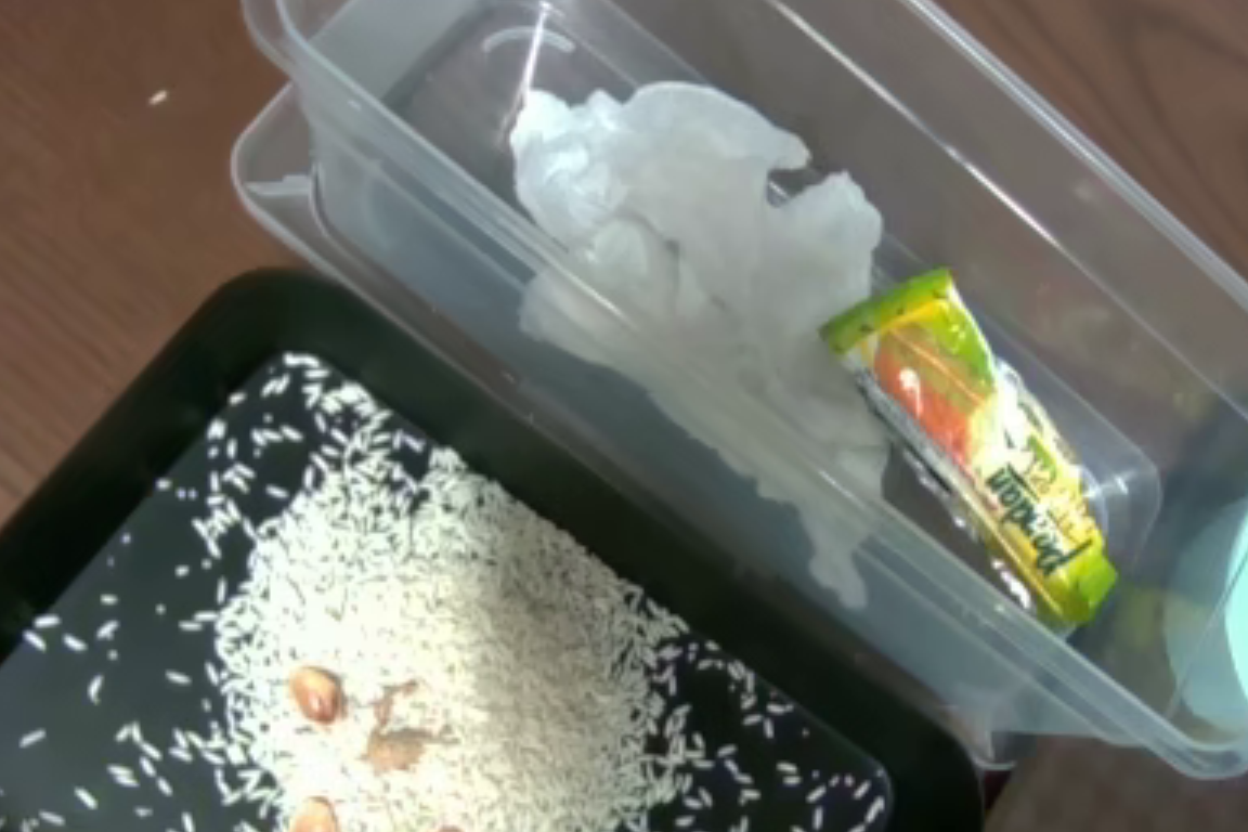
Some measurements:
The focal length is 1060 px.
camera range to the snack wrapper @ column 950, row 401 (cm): 36.1
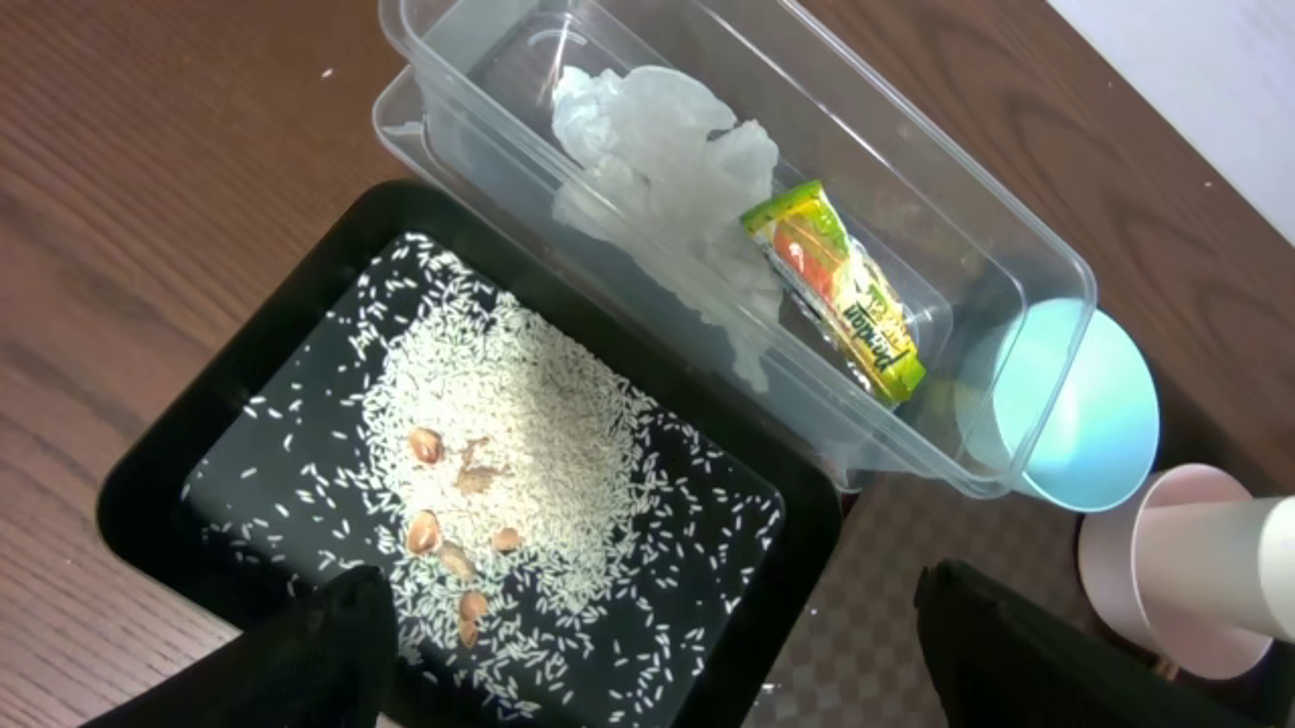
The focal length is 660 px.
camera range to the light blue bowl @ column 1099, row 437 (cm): 39.7
